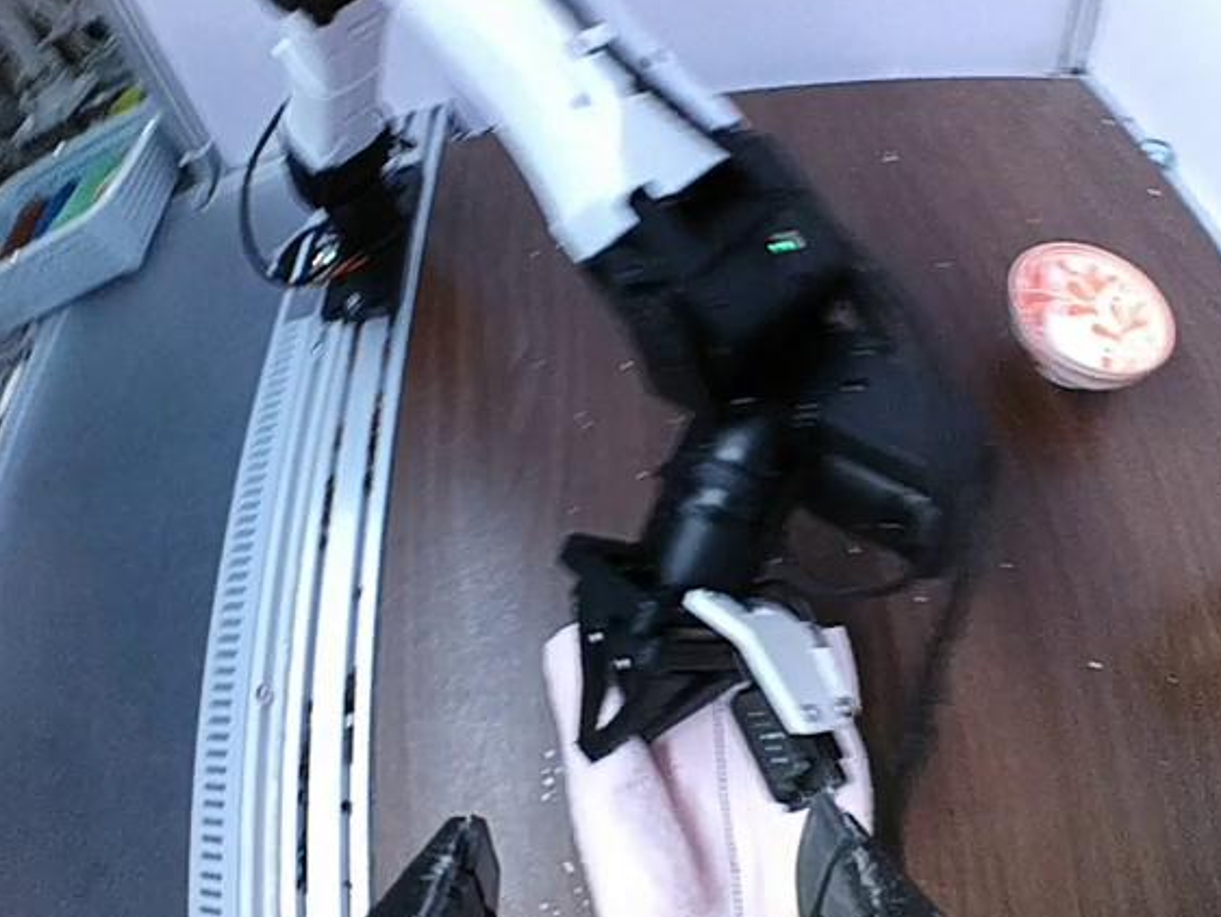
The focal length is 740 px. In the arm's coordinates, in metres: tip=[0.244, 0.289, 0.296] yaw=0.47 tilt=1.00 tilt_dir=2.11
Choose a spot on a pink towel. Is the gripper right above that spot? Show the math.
Pink towel: at (685, 842)
Going straight down, the gripper lands at: (706, 879)
Gap right in the picture ≈ -0.010 m
Gap up in the picture ≈ 0.018 m
Picture right, in the arm's axes = (cos(yaw), sin(yaw)) = (cos(0.47), sin(0.47)) = (0.892, 0.453)
Picture up, in the arm's axes = (-sin(yaw), cos(yaw)) = (-0.453, 0.892)
Move = gap right × picture right + gap up × picture up = -0.010 × (0.892, 0.453) + 0.018 × (-0.453, 0.892) = (-0.017, 0.012) m
Goal = tip + move = (0.244, 0.289) + (-0.017, 0.012) = (0.227, 0.301) m
Distance to move = √((-0.017)² + 0.012²) = 0.021 m
Lined up (within 0.02 m)? 0.021 ≥ 0.02, so no
